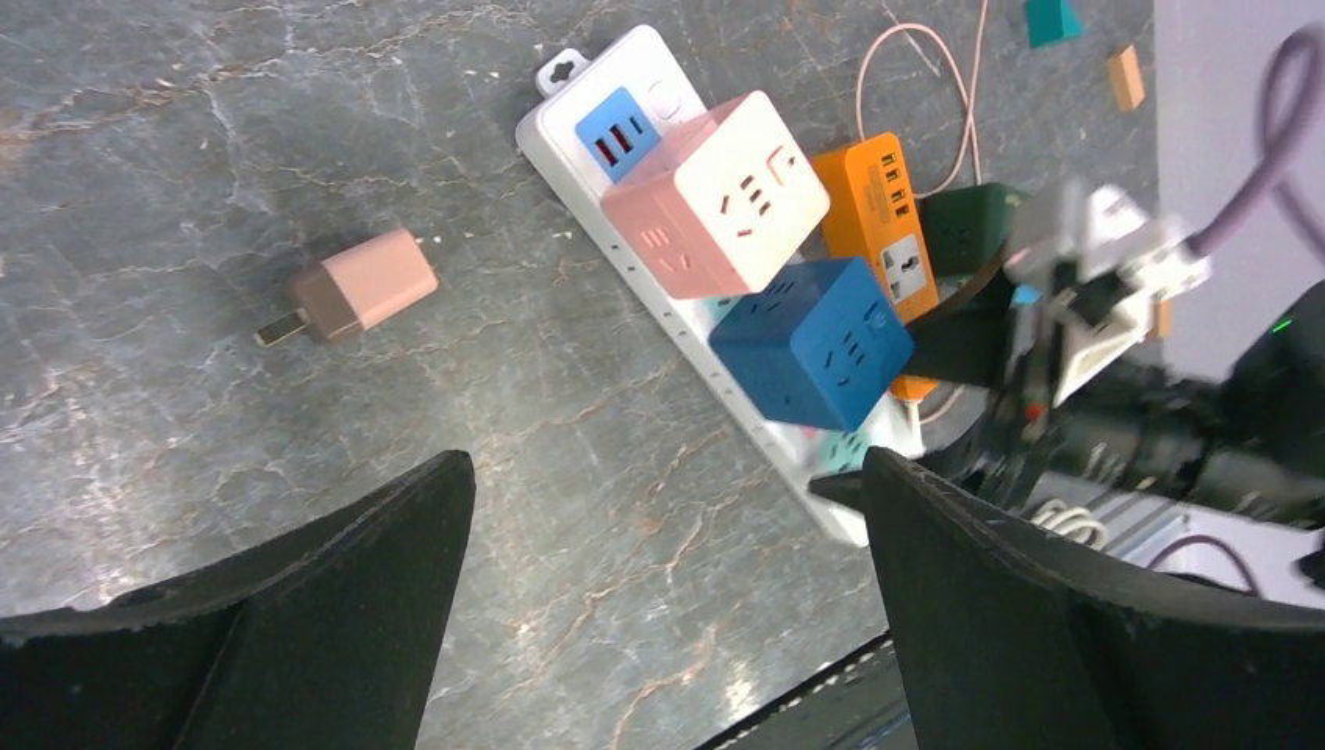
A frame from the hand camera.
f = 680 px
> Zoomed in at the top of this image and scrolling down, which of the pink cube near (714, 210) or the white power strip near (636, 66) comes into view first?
The white power strip.
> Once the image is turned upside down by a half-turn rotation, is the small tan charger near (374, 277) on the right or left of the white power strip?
Right.
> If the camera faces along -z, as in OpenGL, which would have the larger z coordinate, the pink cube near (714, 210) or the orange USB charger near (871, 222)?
The pink cube.
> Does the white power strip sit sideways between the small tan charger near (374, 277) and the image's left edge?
No.
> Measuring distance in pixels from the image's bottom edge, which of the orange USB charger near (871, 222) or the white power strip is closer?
The orange USB charger.
